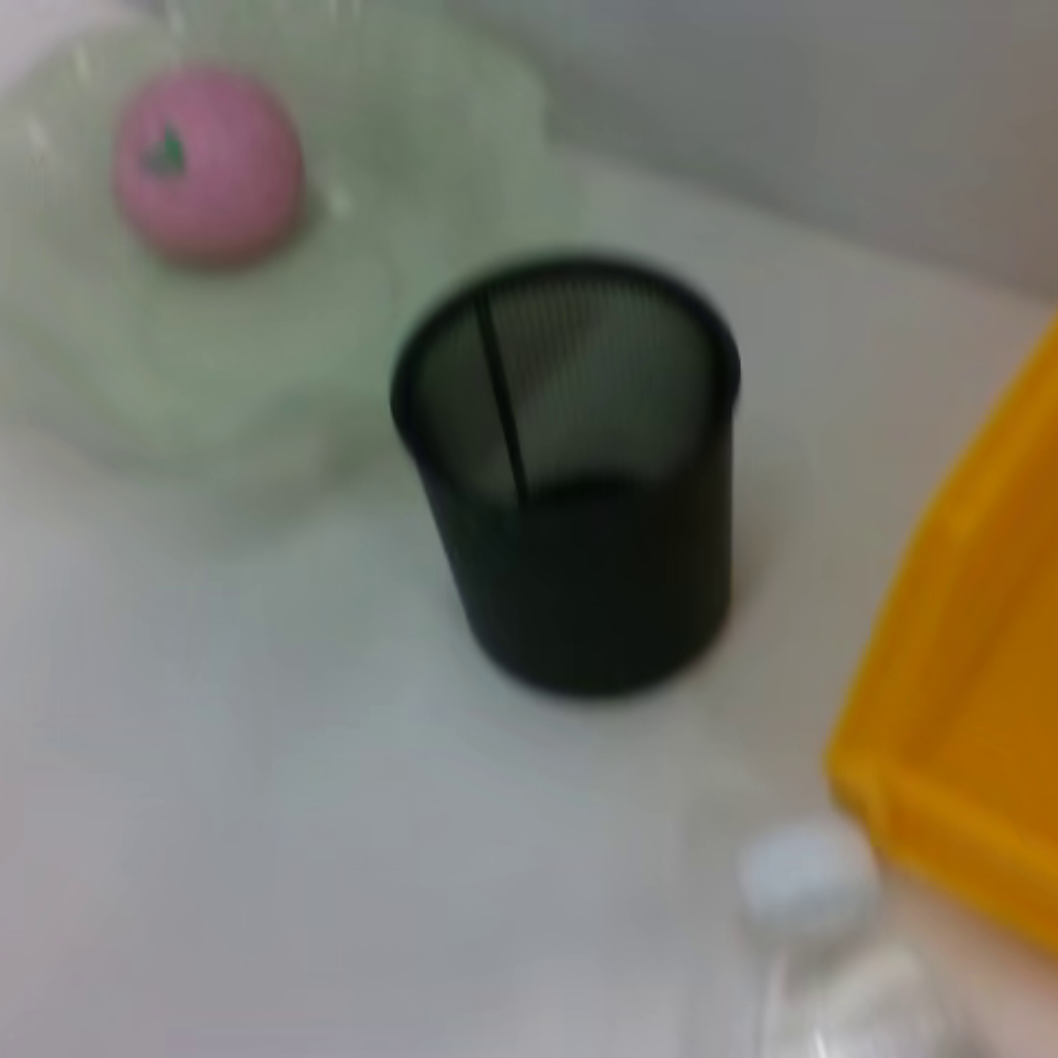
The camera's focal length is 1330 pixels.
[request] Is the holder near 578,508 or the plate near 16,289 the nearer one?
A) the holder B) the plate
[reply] A)
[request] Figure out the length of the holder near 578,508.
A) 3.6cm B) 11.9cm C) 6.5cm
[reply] B)
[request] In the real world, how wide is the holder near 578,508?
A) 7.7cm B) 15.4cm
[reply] A)
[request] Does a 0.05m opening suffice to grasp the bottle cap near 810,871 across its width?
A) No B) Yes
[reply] B)
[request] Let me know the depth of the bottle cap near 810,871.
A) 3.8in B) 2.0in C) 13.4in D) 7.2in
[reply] C)
